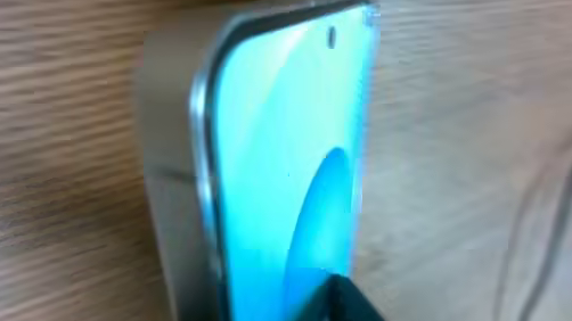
Distance, the point at (571, 0) to the point at (523, 181) in m? Just the number.
=> 0.079
How much distance lies between the point at (32, 207) and the point at (483, 35), point to point in m? Just the number.
=> 0.133
What's the distance from my viewpoint to the point at (509, 54) in m? Just the number.
=> 0.129
What's the camera depth reading for the point at (375, 245) in m? Just the number.
=> 0.134
what depth is the point at (571, 0) at
Give it in m. Just the number.
=> 0.134
What's the camera's distance to the point at (483, 35) in m? Just the number.
=> 0.118
How far apart, point to point, are the point at (509, 54) and the point at (375, 245) in m? Just the number.
=> 0.083
How far is the point at (523, 181) from where the picture was taken in m? Just the number.
=> 0.172
